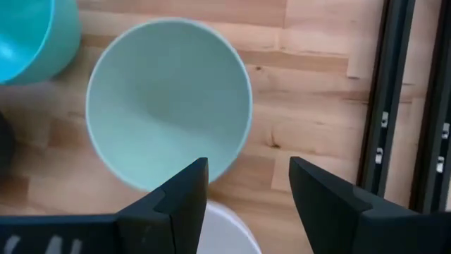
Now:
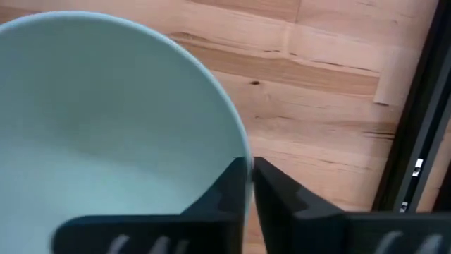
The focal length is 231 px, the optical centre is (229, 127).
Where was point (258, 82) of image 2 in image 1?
[260, 68]
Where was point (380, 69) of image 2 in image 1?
[348, 53]
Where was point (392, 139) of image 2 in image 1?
[365, 104]
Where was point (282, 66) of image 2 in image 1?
[276, 56]
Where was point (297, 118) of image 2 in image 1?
[291, 91]
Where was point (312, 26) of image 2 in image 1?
[295, 29]
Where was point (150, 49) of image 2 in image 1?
[192, 34]
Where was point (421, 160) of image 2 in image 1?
[386, 113]
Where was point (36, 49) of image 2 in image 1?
[138, 39]
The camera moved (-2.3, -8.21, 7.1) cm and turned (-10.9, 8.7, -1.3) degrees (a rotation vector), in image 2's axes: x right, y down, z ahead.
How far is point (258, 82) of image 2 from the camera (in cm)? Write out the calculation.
In image 1: (260, 68)
Lens distortion: small
Corrected for the turn = (260, 68) rotated by (10.9, -8.7, 1.3) degrees = (227, 19)
Parallax in y = 19 - 82 = -63 px
Pixels from centre = 19 - 127 = -108 px
Depth = (focal length · move down - pixels from centre · move ahead) / parallax = (231 · (-8.21) - (-108) · 7.1) / (-63) = (-1896.51 - (-766.8)) / (-63) = -1129.71 / (-63) = 17.9 cm
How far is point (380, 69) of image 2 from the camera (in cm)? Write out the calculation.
In image 1: (348, 53)
Lens distortion: small
Corrected for the turn = (348, 53) rotated by (10.9, -8.7, 1.3) degrees = (316, 10)
Parallax in x = 316 - 380 = -64 px
Pixels from centre = 316 - 229 = 87 px
Depth = (focal length · move right - pixels from centre · move ahead) / parallax = (231 · (-2.3) - 87 · 7.1) / (-64) = (-531.3 - 617.7) / (-64) = -1149 / (-64) = 18.0 cm
